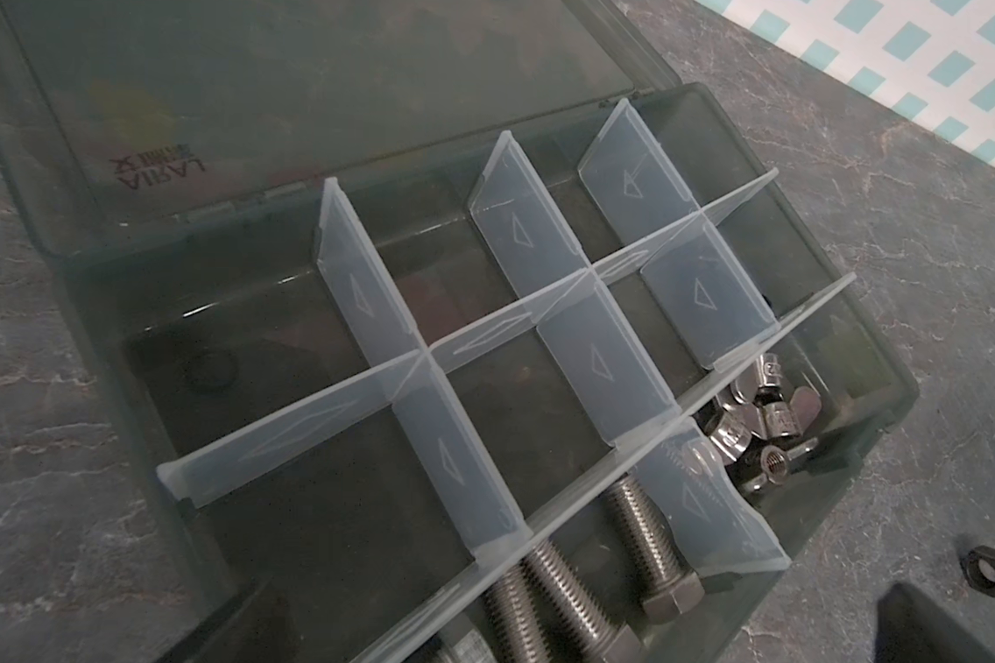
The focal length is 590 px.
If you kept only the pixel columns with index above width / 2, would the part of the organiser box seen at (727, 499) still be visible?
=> yes
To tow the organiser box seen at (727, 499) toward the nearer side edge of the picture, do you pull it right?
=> yes
